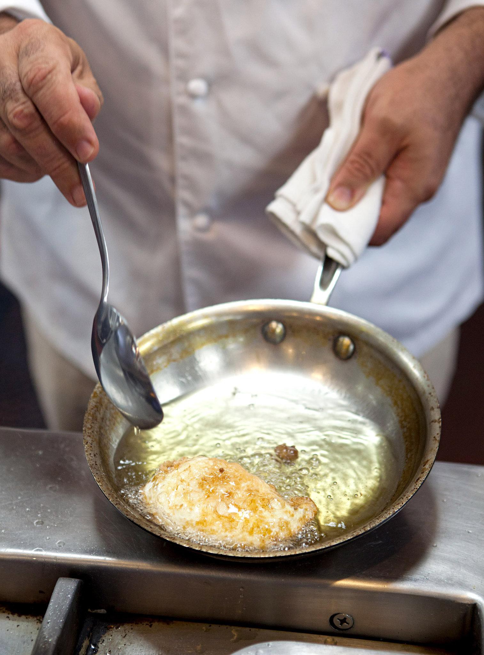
Input: Longest side of the frying egg at pixel x=223, y=504 — how long? (Unit: cm)
Output: 9.1 cm
Input: is the stainless steel frying pan at pixel x=275, y=405 thinner than 17 cm across
(yes/no)
Output: No
Input: Quick check: how far is the stainless steel frying pan at pixel x=275, y=405 from the frying egg at pixel x=223, y=504? (Unit: cm)
Output: 10.8 cm
